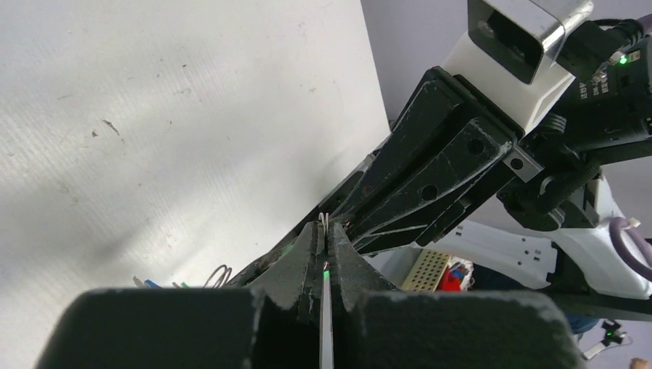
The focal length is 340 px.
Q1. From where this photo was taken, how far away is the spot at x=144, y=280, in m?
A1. The camera is 0.354 m from the spot at x=144, y=280.

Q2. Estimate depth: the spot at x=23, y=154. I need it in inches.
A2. Somewhere near 10.8 in.

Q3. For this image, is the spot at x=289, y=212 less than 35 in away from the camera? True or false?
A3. true

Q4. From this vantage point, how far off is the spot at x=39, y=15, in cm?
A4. Maybe 28.3 cm.

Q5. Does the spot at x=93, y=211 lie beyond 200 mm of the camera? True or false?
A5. true

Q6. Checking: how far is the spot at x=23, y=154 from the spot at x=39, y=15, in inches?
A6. Somewhere around 4.7 in.

